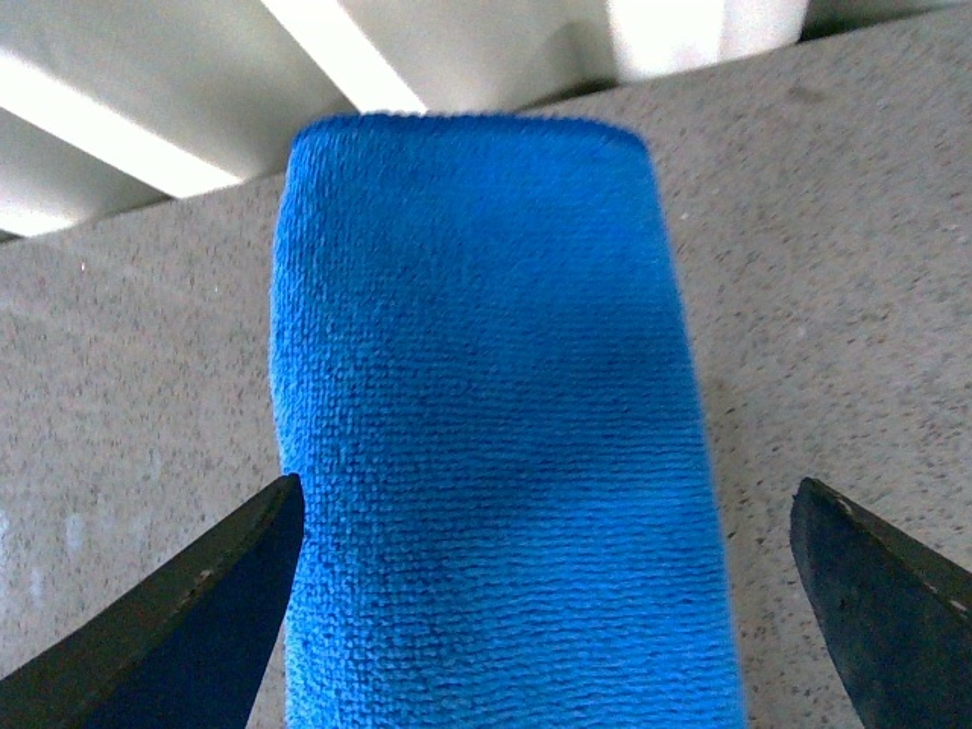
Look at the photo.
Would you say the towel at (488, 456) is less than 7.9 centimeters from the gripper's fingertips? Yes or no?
yes
